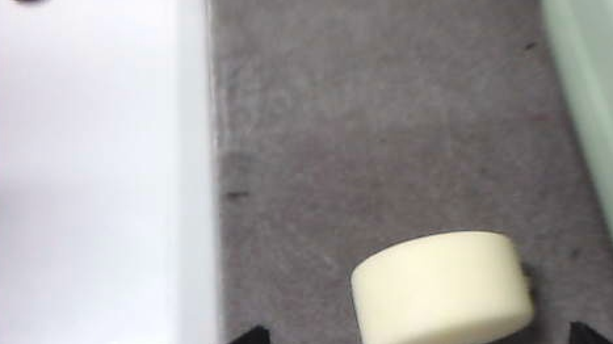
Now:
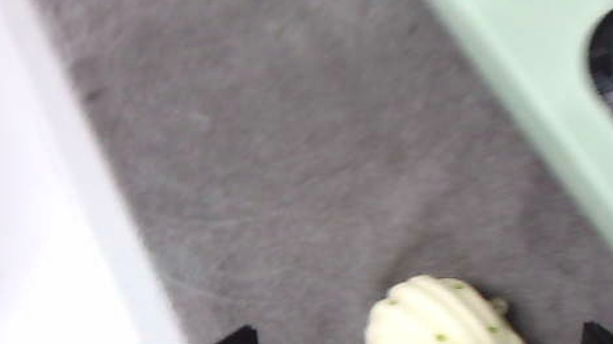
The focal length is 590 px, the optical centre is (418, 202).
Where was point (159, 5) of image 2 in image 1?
[331, 129]
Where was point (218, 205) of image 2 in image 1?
out of view
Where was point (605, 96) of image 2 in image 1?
out of view
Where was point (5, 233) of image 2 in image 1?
[90, 309]
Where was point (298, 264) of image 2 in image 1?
out of view
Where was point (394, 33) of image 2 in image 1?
[554, 250]
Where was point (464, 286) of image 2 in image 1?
out of view
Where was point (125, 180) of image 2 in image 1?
[232, 300]
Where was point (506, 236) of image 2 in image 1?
out of view
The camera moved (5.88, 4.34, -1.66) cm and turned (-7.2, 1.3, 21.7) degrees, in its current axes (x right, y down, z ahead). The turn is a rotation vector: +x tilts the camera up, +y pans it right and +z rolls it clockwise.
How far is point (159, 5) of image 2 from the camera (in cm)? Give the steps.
Match in image 1: (331, 129)
Lens distortion: small
Without the rotation = (331, 129) rotated by (7.2, -1.3, -21.7) degrees = (280, 95)
Parallax in x = 280 − 159 = 121 px
Pixels from centre = 280 − 418 = -138 px
Depth = (focal length × move right − pixels from centre × move ahead) / parallax = (590 × 5.88 − (-138) × (-1.66)) / 121 = (3469.2 − 229.08) / 121 = 3240.12 / 121 = 26.8 cm
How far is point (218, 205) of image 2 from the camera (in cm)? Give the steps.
Match in image 1: out of view, so can't triangulate
Estimated depth ≈ 24.1 cm
